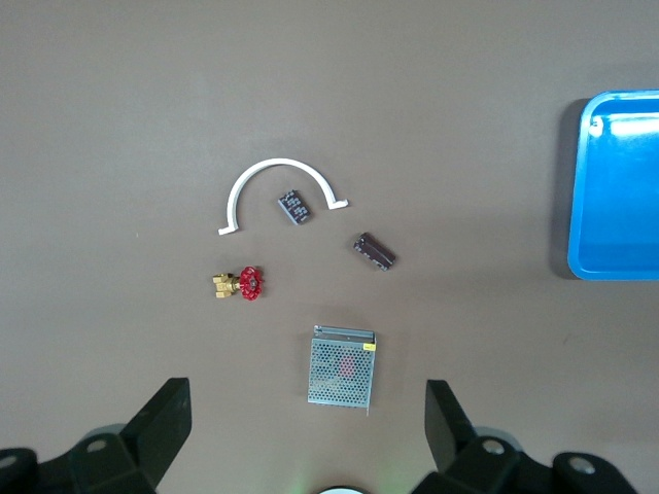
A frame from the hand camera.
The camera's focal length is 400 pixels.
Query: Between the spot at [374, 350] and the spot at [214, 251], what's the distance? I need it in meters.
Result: I'd say 0.295m.
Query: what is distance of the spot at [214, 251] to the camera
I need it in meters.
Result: About 0.636m from the camera.
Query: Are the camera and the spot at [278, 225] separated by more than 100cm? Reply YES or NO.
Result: NO
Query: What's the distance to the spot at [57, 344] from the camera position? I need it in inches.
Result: About 26.8in.
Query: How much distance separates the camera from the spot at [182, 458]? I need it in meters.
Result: Roughly 0.710m from the viewpoint.
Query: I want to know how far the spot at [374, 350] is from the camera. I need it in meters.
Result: Roughly 0.611m from the viewpoint.
